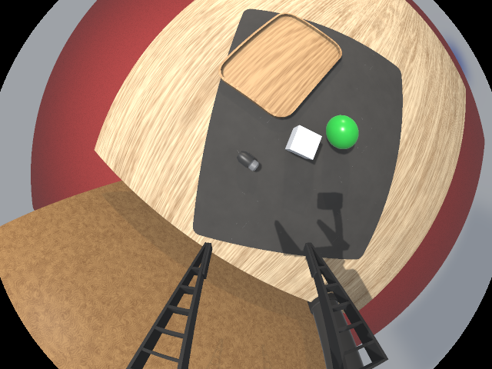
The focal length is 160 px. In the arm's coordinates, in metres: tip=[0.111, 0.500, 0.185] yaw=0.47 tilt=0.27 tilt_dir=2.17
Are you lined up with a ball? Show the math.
Ball: at (342, 131)
Spot straight below the gripper: (256, 191)
Gap right in the picture ≈ 0.133 m
Gap up in the picture ≈ 0.111 m
Picture right, in the arm's axes = (cos(yaw), sin(yaw)) = (cos(0.47), sin(0.47)) = (0.892, 0.453)
Picture up, in the arm's axes = (-sin(yaw), cos(yaw)) = (-0.453, 0.892)
Move = gap right * picture right + gap up * picture up = 0.133 * (0.892, 0.453) + 0.111 * (-0.453, 0.892) = (0.068, 0.159) m
Target = tip + move = (0.111, 0.500) + (0.068, 0.159) = (0.179, 0.659) m
Distance to move = sqrt(0.068^2 + 0.159^2) = 0.173 m
Lined up (within 0.02 m)? 0.173 >= 0.02, so no
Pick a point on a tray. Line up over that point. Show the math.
Tray: at (280, 64)
Spot straight below the gripper: (256, 191)
Gap right in the picture ≈ 0.042 m
Gap up in the picture ≈ 0.244 m
Picture right, in the arm's axes = (cos(yaw), sin(yaw)) = (cos(0.47), sin(0.47)) = (0.892, 0.453)
Picture up, in the arm's axes = (-sin(yaw), cos(yaw)) = (-0.453, 0.892)
Move = gap right * picture right + gap up * picture up = 0.042 * (0.892, 0.453) + 0.244 * (-0.453, 0.892) = (-0.073, 0.237) m
Target = tip + move = (0.111, 0.500) + (-0.073, 0.237) = (0.038, 0.737) m
Distance to move = sqrt((-0.073)^2 + 0.237^2) = 0.248 m
Already lined up (within 0.02 m)? 0.248 >= 0.02, so no
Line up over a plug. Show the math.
Plug: at (247, 161)
Spot straight below the gripper: (256, 191)
Gap right in the picture ≈ -0.016 m
Gap up in the picture ≈ 0.056 m
Picture right, in the arm's axes = (cos(yaw), sin(yaw)) = (cos(0.47), sin(0.47)) = (0.892, 0.453)
Picture up, in the arm's axes = (-sin(yaw), cos(yaw)) = (-0.453, 0.892)
Move = gap right * picture right + gap up * picture up = -0.016 * (0.892, 0.453) + 0.056 * (-0.453, 0.892) = (-0.040, 0.043) m
Target = tip + move = (0.111, 0.500) + (-0.040, 0.043) = (0.071, 0.543) m
Distance to move = sqrt((-0.040)^2 + 0.043^2) = 0.059 m
Already lined up (within 0.02 m)? 0.059 >= 0.02, so no
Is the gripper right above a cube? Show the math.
Cube: at (304, 142)
Spot straight below the gripper: (256, 191)
Gap right in the picture ≈ 0.071 m
Gap up in the picture ≈ 0.089 m
Picture right, in the arm's axes = (cos(yaw), sin(yaw)) = (cos(0.47), sin(0.47)) = (0.892, 0.453)
Picture up, in the arm's axes = (-sin(yaw), cos(yaw)) = (-0.453, 0.892)
Move = gap right * picture right + gap up * picture up = 0.071 * (0.892, 0.453) + 0.089 * (-0.453, 0.892) = (0.023, 0.112) m
Target = tip + move = (0.111, 0.500) + (0.023, 0.112) = (0.134, 0.612) m
Distance to move = sqrt(0.023^2 + 0.112^2) = 0.114 m
Lined up (within 0.02 m)? 0.114 >= 0.02, so no
